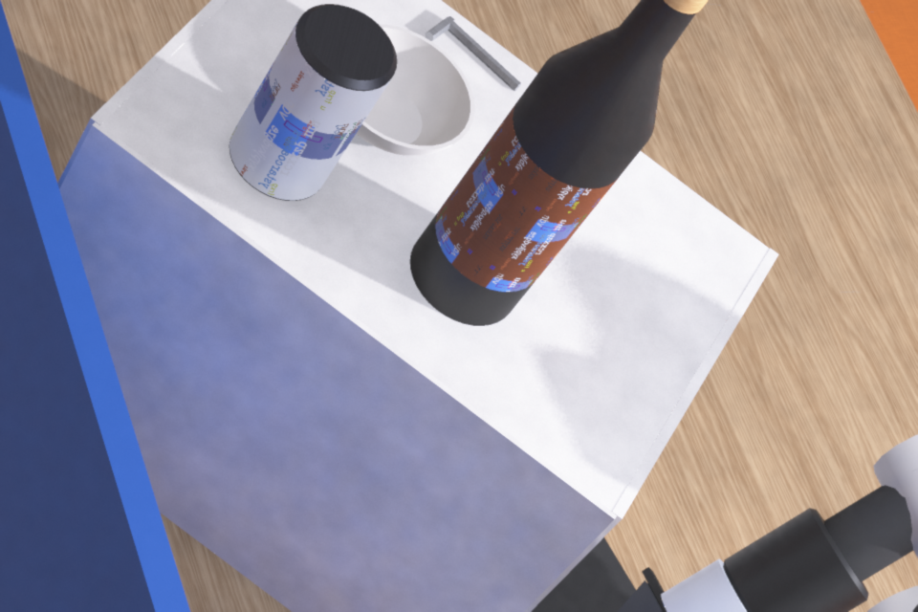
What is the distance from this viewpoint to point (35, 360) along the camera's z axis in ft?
4.502

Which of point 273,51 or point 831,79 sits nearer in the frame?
point 273,51

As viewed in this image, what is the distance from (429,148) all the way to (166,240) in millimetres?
179

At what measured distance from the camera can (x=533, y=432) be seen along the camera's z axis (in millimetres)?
1442

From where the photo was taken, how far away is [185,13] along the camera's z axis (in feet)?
6.305

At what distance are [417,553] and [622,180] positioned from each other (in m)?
0.297

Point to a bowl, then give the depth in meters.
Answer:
(420, 99), 1.555 meters

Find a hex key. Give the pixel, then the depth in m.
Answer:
(474, 49), 1.609 m

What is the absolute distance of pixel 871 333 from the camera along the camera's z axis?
2.067 meters

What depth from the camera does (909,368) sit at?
2063 mm

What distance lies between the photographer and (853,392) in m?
2.014

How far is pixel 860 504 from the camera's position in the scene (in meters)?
1.461

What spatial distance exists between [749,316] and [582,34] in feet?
1.033

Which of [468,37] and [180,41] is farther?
[468,37]

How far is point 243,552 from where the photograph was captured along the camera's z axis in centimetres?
162.1

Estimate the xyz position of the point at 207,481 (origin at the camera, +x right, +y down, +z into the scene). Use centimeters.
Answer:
(-17.3, 12.1, 159.1)

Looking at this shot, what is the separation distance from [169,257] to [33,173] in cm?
12.5

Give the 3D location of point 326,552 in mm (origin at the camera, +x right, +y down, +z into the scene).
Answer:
(-90, 168, 1579)
